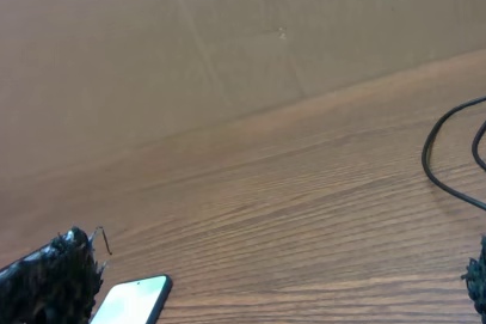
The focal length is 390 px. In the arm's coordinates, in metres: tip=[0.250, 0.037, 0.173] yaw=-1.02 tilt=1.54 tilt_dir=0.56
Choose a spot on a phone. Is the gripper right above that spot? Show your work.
Phone: at (135, 298)
Going straight down, the gripper lands: below the picture
Error right in the picture: about -0.239 m
Error up in the picture: about 0.186 m
Picture right, in the arm's axes = (cos(yaw), sin(yaw)) = (cos(-1.02), sin(-1.02)) = (0.523, -0.852)
Picture up, in the arm's axes = (-sin(yaw), cos(yaw)) = (0.852, 0.523)
Move = error right * picture right + error up * picture up = -0.239 * (0.523, -0.852) + 0.186 * (0.852, 0.523) = (0.033, 0.301) m
Goal = tip + move = (0.250, 0.037) + (0.033, 0.301) = (0.283, 0.338) m
Distance to move = sqrt(0.033^2 + 0.301^2) = 0.303 m
Lined up (within 0.02 m)? 0.303 >= 0.02, so no
